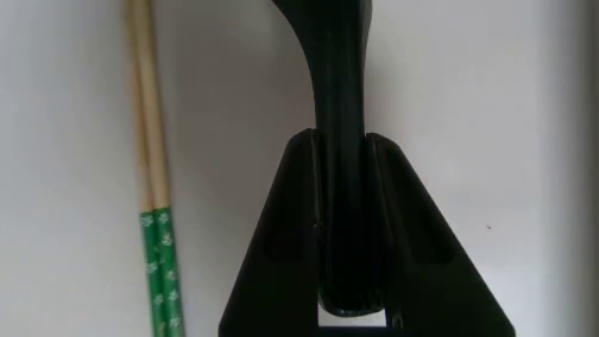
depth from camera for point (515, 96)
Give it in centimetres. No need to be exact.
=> 20 centimetres
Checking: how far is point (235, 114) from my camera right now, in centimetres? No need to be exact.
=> 21 centimetres
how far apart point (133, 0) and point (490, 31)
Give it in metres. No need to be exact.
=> 0.18 metres
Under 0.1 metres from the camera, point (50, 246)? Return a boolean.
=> False
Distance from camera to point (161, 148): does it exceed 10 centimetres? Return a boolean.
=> True
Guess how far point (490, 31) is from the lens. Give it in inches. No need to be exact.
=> 8 inches
